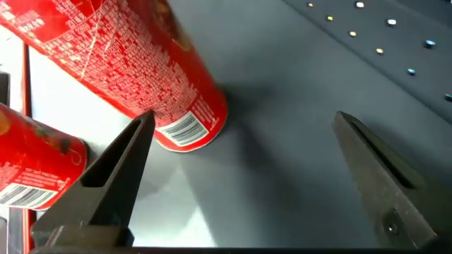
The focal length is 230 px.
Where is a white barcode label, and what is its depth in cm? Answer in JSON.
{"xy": [186, 130], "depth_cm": 15.2}
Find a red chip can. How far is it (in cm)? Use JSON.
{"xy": [43, 154], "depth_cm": 16.3}
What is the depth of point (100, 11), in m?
0.09
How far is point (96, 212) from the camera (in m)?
0.07
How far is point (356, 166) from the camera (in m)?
0.10
